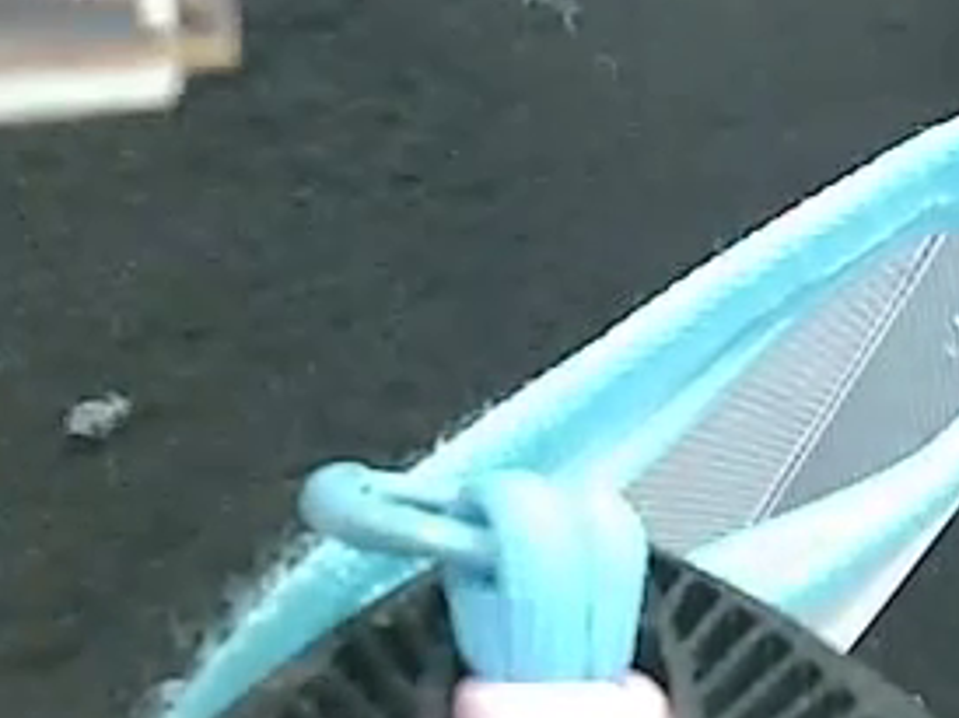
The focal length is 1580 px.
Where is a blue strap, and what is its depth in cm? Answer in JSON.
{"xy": [544, 562], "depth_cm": 10.9}
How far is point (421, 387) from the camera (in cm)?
37.7
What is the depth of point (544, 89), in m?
0.44
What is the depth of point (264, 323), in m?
0.37
